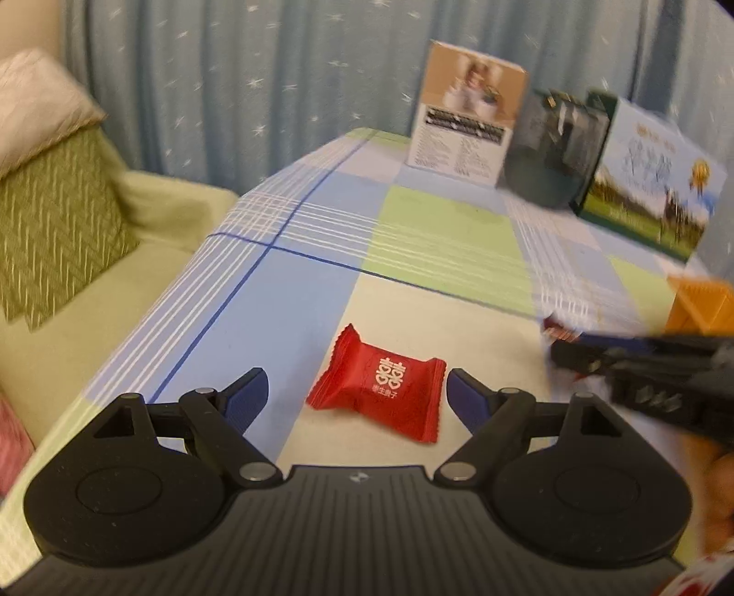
Where along the depth axis is point [508, 452], counting from the camera? Give it in meters.
Answer:
around 0.069 m
Where along the depth axis is the bright red candy near [379, 382], counting from the camera? Give it in meters.
Answer:
around 0.161 m
Where along the depth axis is the checked tablecloth near [321, 219], counting from the camera? Give it in meters.
Answer:
around 0.309 m
Where along the depth axis is point [227, 256], counting from the camera? Give it in meters.
Answer:
around 0.255 m
Where along the depth axis is point [421, 109], counting from the camera? Give it in meters.
Answer:
around 0.405 m
Where along the depth axis is point [628, 361], counting from the camera? Give it in meters.
Answer:
around 0.150 m
